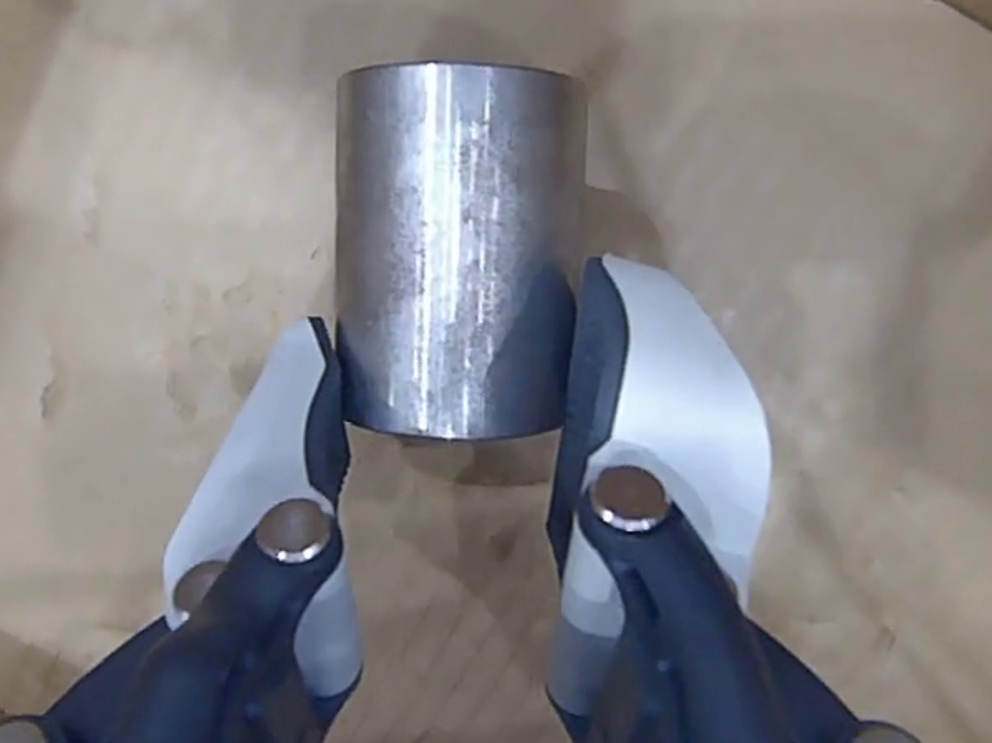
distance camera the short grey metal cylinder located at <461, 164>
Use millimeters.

103

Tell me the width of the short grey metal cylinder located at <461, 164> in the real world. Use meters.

0.034

